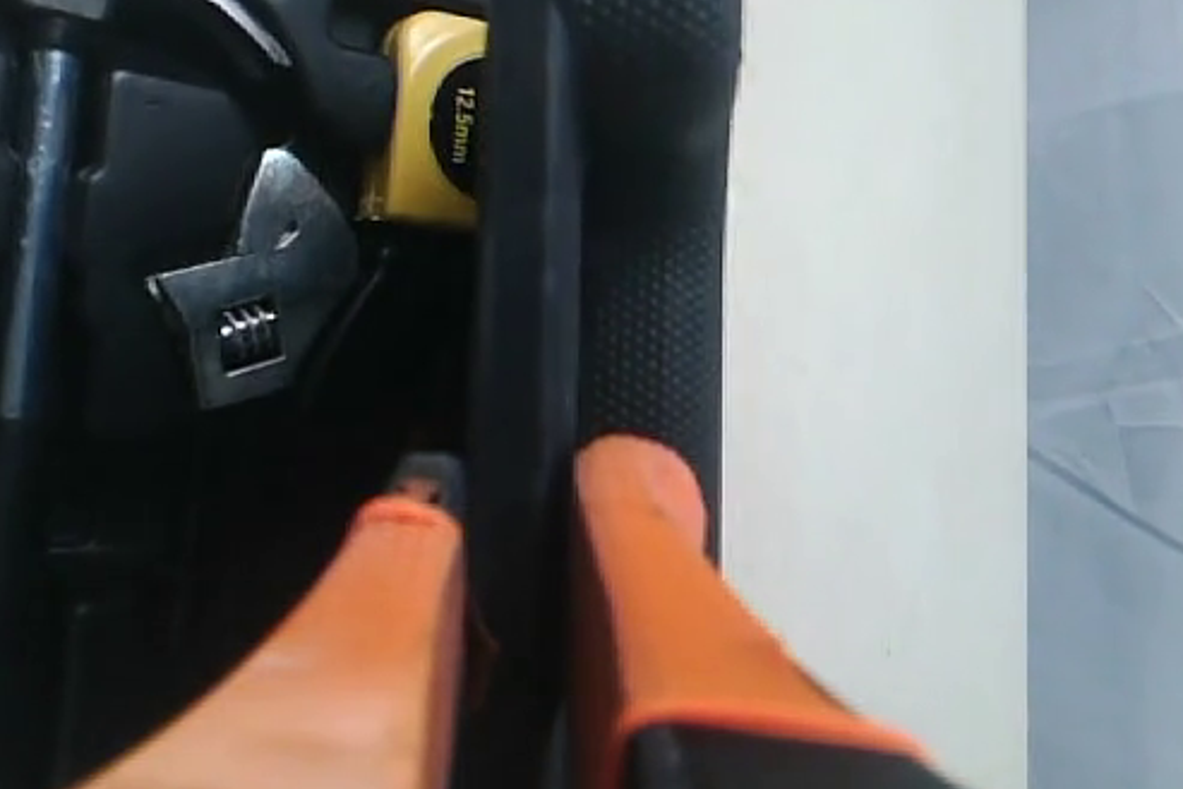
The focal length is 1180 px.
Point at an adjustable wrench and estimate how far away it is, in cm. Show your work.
Location: (265, 312)
Opposite edges: (189, 363), (334, 203)
Size in pixels = √((334 - 189)² + (363 - 203)²) = 216 px
Real size ≈ 5.1 cm
Distance from the camera = focal length × real size / size in pixels = 1180 × 5.1 / 216 = 27.9 cm
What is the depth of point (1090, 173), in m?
0.627
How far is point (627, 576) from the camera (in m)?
0.091
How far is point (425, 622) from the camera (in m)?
0.085
